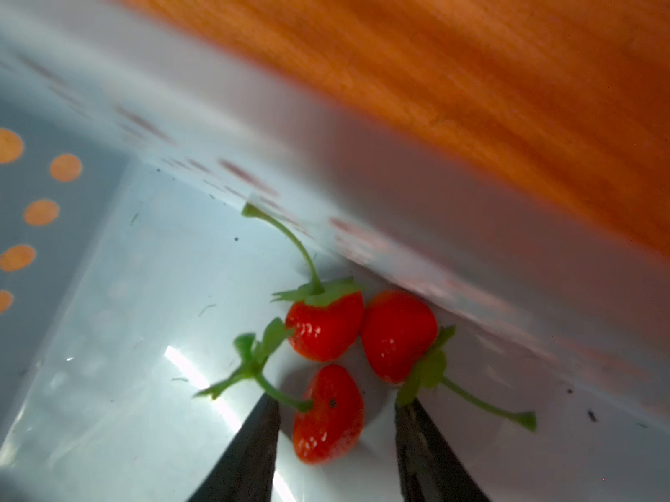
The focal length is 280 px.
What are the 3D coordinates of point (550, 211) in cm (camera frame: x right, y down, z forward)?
(7.7, -1.3, 9.9)

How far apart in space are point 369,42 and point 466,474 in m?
0.131

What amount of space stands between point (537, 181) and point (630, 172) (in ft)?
0.104

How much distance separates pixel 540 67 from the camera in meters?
0.102

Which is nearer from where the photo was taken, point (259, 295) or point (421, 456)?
point (421, 456)

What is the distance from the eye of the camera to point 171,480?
10.5cm

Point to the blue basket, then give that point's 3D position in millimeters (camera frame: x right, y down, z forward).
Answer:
(127,283), at (-79, 11, 109)

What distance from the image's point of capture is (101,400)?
0.108 meters

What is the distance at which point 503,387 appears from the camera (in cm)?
9.6

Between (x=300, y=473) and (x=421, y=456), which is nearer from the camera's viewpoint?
(x=421, y=456)

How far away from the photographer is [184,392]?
0.105 metres

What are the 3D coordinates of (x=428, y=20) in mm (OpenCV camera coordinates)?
(36, -83, 106)

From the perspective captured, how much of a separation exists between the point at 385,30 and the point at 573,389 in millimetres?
139

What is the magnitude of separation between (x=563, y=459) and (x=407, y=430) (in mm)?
59

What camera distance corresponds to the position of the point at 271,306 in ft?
0.341

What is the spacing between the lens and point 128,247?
109 mm

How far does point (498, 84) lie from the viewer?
103 mm
